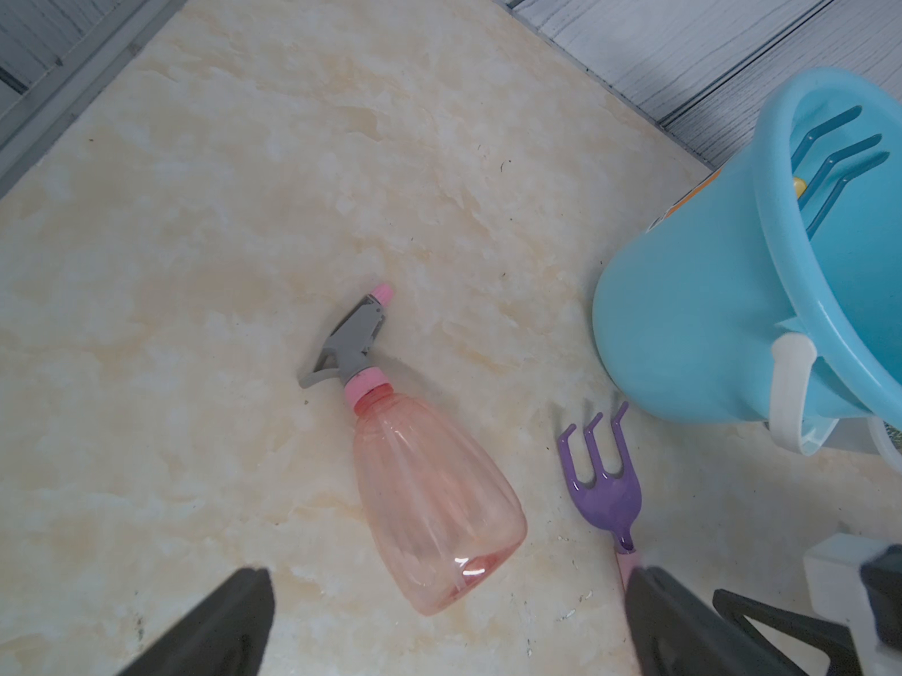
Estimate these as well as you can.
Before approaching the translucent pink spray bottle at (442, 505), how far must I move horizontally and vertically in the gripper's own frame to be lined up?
right: 0.3 cm and down: 7.1 cm

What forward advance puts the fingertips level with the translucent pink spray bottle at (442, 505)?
8.8 cm

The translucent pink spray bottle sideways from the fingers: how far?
right: 0.3 cm

